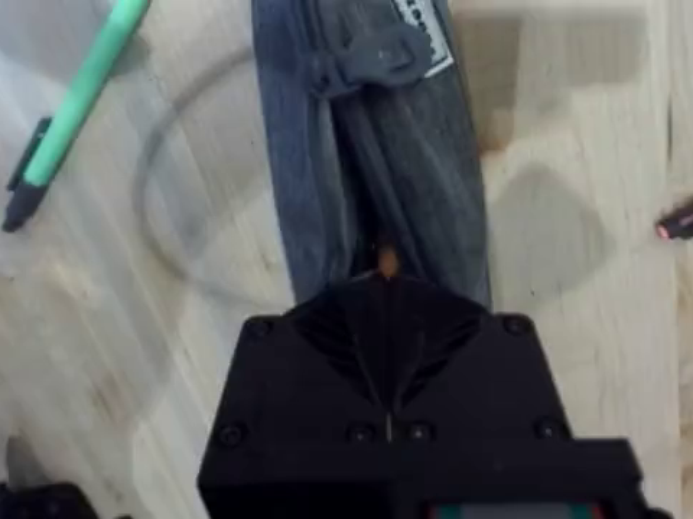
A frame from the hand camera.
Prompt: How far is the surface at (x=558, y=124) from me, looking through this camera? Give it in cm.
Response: about 24.4cm

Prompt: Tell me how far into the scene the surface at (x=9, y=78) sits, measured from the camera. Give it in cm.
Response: about 25.6cm

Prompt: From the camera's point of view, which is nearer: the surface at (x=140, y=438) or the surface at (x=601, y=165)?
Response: the surface at (x=601, y=165)

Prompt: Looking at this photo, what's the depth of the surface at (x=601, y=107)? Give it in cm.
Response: about 23.9cm

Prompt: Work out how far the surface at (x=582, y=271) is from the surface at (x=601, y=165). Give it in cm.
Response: about 5.8cm

